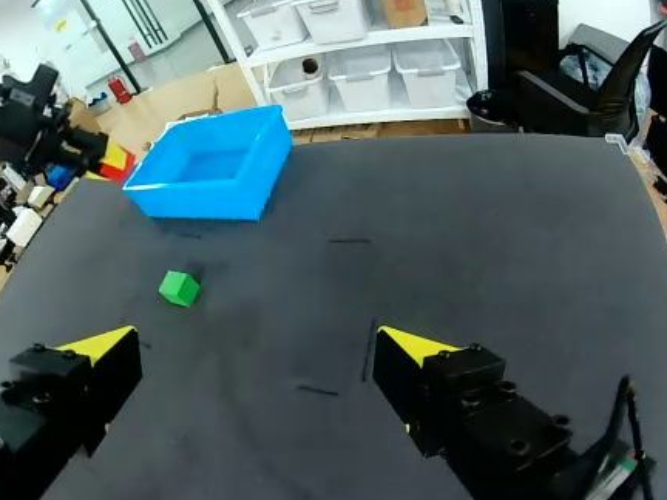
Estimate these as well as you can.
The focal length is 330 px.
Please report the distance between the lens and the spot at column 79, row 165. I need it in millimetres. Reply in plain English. The range from the camera to the spot at column 79, row 165 is 263 mm.
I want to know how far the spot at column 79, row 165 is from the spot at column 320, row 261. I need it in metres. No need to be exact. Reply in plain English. The distance separating the spot at column 79, row 165 and the spot at column 320, row 261 is roughly 0.29 m.
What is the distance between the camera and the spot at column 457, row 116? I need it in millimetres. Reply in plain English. Looking through the camera, the spot at column 457, row 116 is about 1354 mm away.
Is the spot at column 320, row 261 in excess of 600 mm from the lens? nope
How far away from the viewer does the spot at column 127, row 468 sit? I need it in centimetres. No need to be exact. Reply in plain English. Along the camera's viewing axis, the spot at column 127, row 468 is 23 cm out.
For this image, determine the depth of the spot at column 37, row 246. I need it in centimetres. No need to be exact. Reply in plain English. The spot at column 37, row 246 sits 53 cm from the camera.
